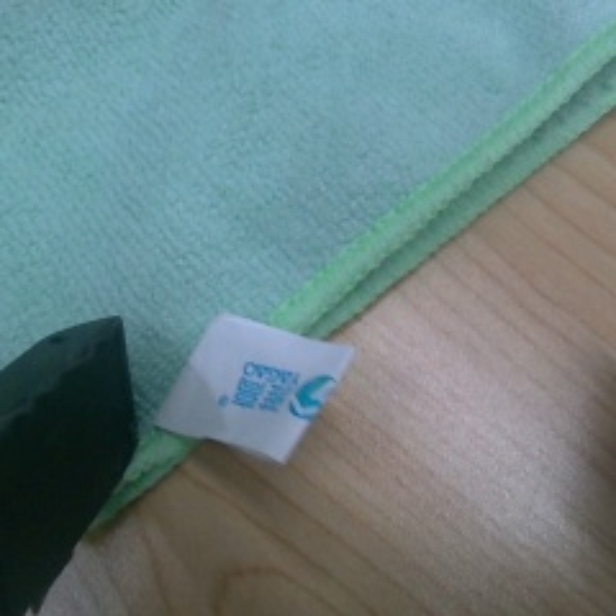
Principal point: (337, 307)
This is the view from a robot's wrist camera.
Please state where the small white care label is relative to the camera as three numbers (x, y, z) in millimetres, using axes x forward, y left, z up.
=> [100, 14, -12]
